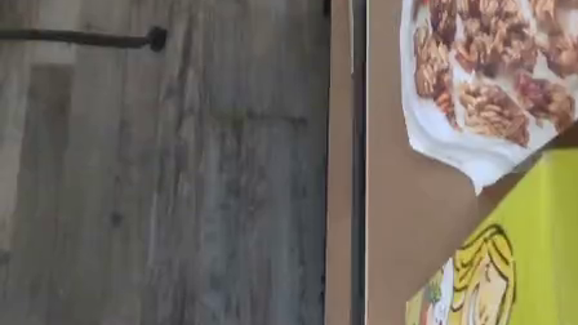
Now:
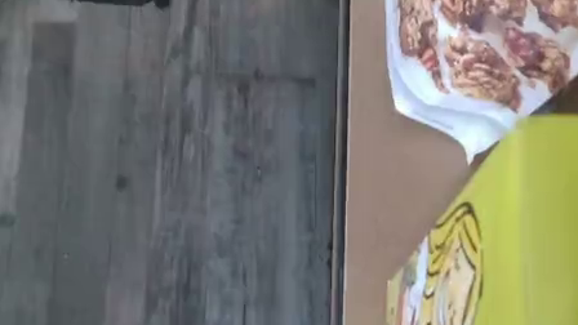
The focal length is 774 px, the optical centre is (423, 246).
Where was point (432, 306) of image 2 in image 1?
[461, 317]
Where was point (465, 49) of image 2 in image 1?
[478, 93]
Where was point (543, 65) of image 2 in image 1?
[551, 107]
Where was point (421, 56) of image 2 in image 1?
[436, 98]
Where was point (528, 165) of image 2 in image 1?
[556, 190]
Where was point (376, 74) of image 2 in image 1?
[391, 114]
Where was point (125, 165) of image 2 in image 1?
[121, 203]
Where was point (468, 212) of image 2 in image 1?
[498, 232]
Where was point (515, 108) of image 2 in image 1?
[523, 145]
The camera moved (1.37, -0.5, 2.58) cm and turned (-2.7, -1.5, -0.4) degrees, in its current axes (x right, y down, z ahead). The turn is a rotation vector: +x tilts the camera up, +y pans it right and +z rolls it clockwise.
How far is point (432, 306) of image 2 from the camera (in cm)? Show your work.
Match in image 1: (461, 317)
Lens distortion: small
Corrected for the turn = (461, 317) rotated by (2.7, 1.5, 0.4) degrees = (481, 281)
Disparity in x = 481 - 432 = 49 px
Pixels from centre = 481 - 423 = 58 px
Depth = (focal length * move right - pixels from centre * move ahead) / disparity = (774 * 1.37 - 58 * 2.58) / 49 = (1060.38 - 149.64) / 49 = 910.74 / 49 = 18.6 cm
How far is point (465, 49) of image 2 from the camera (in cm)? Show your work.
Match in image 1: (478, 93)
Lens distortion: small
Corrected for the turn = (478, 93) rotated by (2.7, 1.5, 0.4) degrees = (500, 55)
Disparity in x = 500 - 465 = 35 px
Pixels from centre = 500 - 423 = 77 px
Depth = (focal length * move right - pixels from centre * move ahead) / disparity = (774 * 1.37 - 77 * 2.58) / 35 = (1060.38 - 198.66) / 35 = 861.72 / 35 = 24.6 cm
